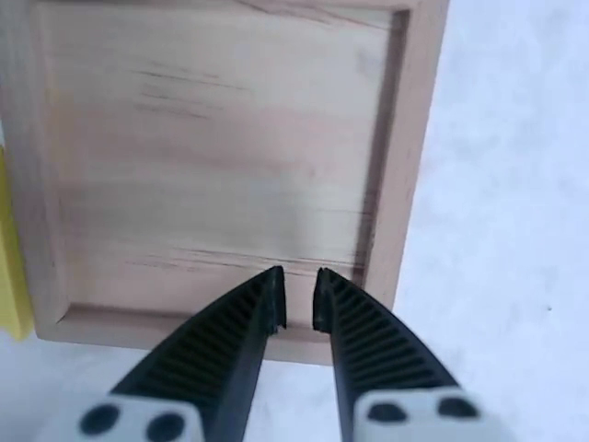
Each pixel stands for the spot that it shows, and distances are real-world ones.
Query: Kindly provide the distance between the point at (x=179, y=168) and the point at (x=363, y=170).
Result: 5.6 cm
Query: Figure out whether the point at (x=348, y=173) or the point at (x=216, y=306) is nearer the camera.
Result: the point at (x=216, y=306)
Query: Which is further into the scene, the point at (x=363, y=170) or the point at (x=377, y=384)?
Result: the point at (x=363, y=170)
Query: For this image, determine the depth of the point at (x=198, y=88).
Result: 12.0 cm
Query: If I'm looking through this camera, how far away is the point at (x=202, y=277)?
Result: 14.1 cm
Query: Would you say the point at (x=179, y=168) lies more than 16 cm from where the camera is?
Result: no
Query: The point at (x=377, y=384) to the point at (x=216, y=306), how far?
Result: 4.6 cm
